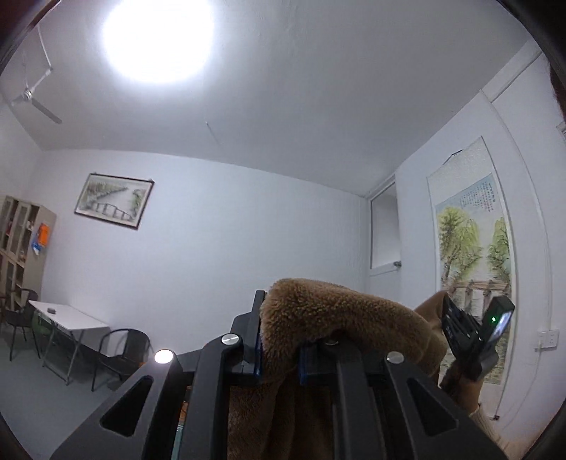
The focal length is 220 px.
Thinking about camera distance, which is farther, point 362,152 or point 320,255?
point 320,255

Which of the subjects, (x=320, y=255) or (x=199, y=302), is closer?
(x=199, y=302)

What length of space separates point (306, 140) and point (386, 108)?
0.891 meters

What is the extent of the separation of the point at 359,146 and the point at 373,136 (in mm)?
213

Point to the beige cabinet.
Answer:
[21,244]

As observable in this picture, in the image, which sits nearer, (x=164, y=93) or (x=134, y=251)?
(x=164, y=93)

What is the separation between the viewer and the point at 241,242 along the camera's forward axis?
2.373m

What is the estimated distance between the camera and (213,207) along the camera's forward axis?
240.8cm

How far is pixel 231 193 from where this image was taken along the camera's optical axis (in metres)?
2.506

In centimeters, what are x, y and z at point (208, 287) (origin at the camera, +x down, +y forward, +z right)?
(47.3, 216.1, -74.1)

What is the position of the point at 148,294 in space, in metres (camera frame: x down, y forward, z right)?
(0.564, 1.986, -1.398)

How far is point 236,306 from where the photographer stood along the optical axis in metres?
2.172

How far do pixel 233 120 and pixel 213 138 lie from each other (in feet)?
1.329

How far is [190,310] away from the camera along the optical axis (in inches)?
80.84

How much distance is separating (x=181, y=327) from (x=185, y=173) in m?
1.822

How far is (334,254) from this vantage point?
2580 mm

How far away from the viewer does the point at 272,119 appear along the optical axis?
71.06 inches

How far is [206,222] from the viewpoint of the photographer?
234.5 cm
